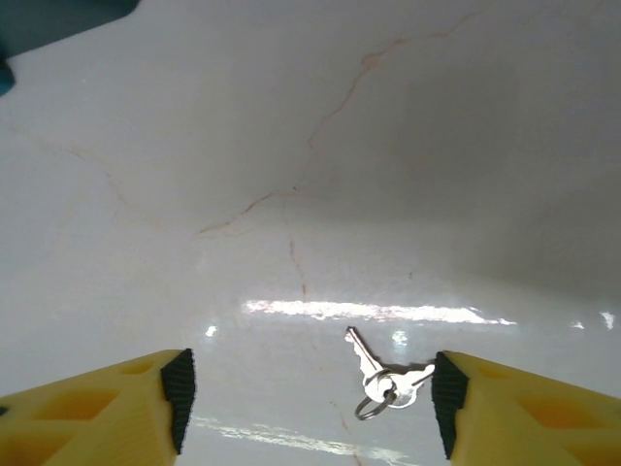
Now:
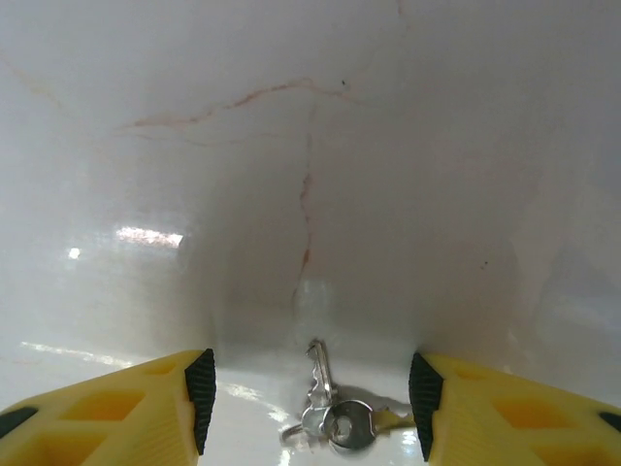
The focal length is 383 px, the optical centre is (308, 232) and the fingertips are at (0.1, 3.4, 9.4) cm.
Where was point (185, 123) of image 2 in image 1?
[224, 226]
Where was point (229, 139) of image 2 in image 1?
[246, 229]
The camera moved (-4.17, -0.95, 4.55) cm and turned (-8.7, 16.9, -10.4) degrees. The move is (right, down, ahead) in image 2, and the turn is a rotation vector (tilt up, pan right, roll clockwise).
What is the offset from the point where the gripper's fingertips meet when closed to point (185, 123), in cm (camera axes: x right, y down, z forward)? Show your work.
Match in image 1: (224, 226)
Lens distortion: small
Without the rotation = (224, 226) rotated by (8.7, -16.9, 10.4) degrees = (100, 134)
Shift in x = 100 − 185 = -85 px
Pixels from centre = 100 − 308 = -208 px
Depth = (focal length × move right − pixels from centre × move ahead) ÷ shift = (383 × (-4.17) − (-208) × 4.55) ÷ (-85) = (-1597.11 − (-946.4)) ÷ (-85) = -650.71 ÷ (-85) = 7.7 cm
Right of the camera = (x − centre x) × depth ÷ focal length = (185 − 308) × 7.7 ÷ 383 = -2.5 cm
Down from the camera = (y − centre y) × depth ÷ focal length = (123 − 232) × 7.7 ÷ 383 = -2.2 cm
From the fingertips = (right, down, depth) − fingertips = (-2.5, -2.2, 7.7) − (0.1, 3.4, 9.4) = (-2.6, -5.6, -1.7) cm
Between the fingers? no
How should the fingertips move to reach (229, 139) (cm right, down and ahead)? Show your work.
Match in image 1: (246, 229)
Lens distortion: small
Without the rotation = (246, 229) rotated by (8.7, -16.9, 10.4) degrees = (126, 143)
Shift in x = 126 − 229 = -103 px
Pixels from centre = 126 − 308 = -182 px
Depth = (focal length × move right − pixels from centre × move ahead) ÷ shift = (383 × (-4.17) − (-182) × 4.55) ÷ (-103) = (-1597.11 − (-828.1)) ÷ (-103) = -769.01 ÷ (-103) = 7.5 cm
Right of the camera = (x − centre x) × depth ÷ focal length = (229 − 308) × 7.5 ÷ 383 = -1.5 cm
Down from the camera = (y − centre y) × depth ÷ focal length = (139 − 232) × 7.5 ÷ 383 = -1.8 cm
From the fingertips = (right, down, depth) − fingertips = (-1.5, -1.8, 7.5) − (0.1, 3.4, 9.4) = (-1.6, -5.2, -1.9) cm
Between the fingers? no
